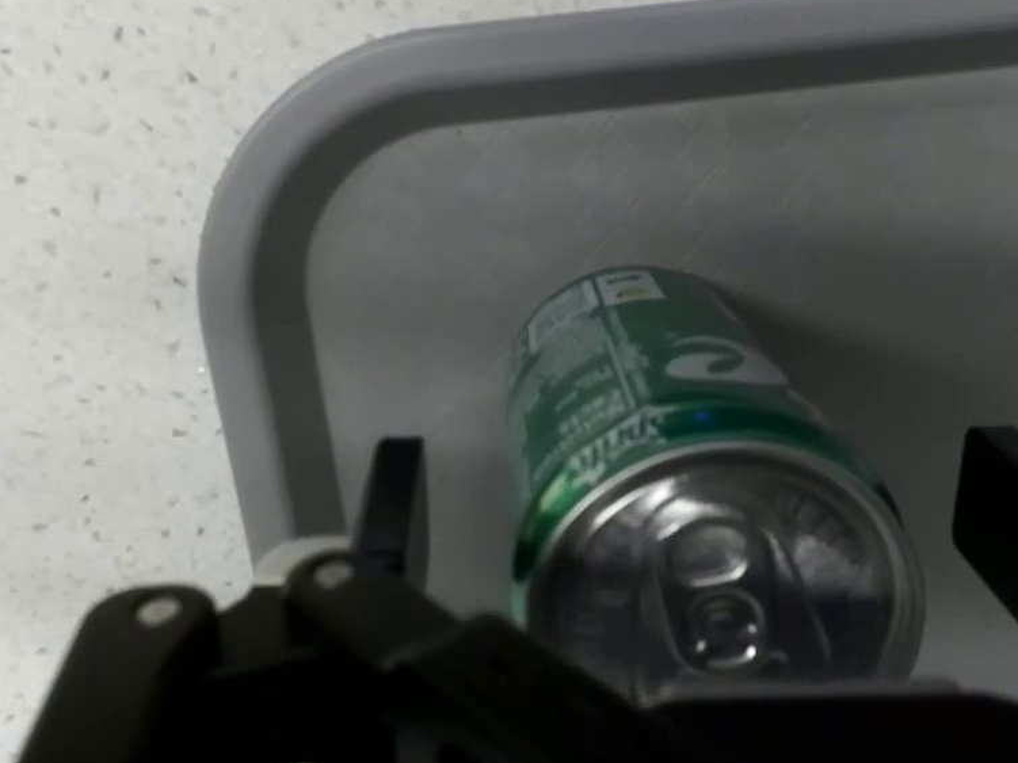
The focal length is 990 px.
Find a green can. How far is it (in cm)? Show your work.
Pixel: (717, 572)
Endpoints: (522, 496), (864, 459)
Size in pixels = √((864 − 522)² + (496 − 459)²) = 344 px
Physical size ≈ 4.7 cm
Distance = focal length × physical size ÷ size in pixels = 990 × 4.7 ÷ 344 = 13.5 cm
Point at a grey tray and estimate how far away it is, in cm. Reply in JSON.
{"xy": [1006, 172], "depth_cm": 22.1}
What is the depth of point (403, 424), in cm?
23.6
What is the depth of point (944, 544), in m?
0.252
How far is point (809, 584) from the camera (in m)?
0.134
